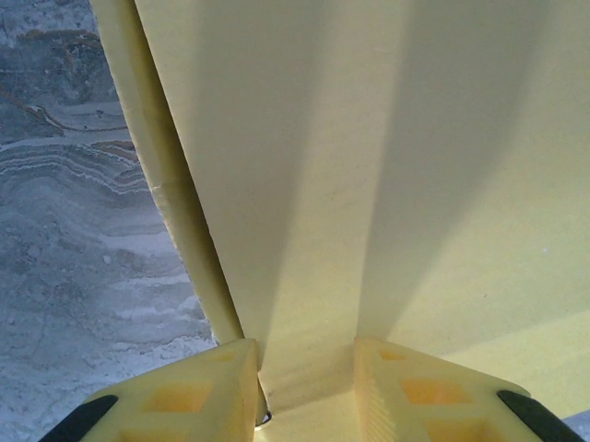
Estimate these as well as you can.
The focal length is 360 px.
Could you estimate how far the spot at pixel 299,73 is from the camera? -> 3.2 in
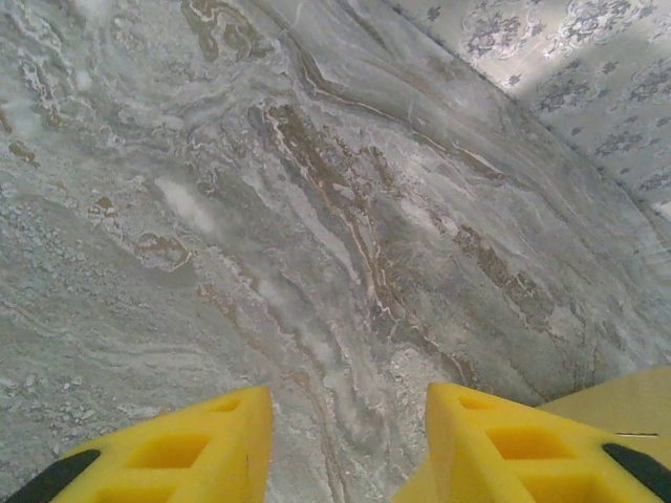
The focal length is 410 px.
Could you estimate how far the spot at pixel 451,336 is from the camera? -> 10.4 in
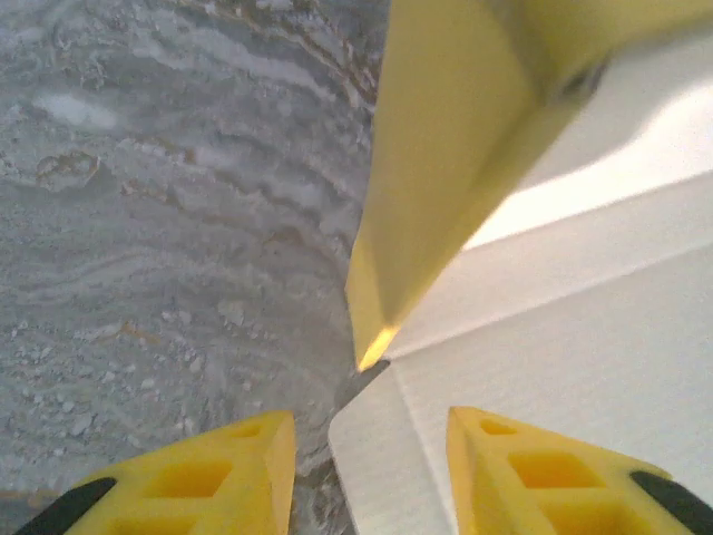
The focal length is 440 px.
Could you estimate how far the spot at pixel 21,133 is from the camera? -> 6.5 in
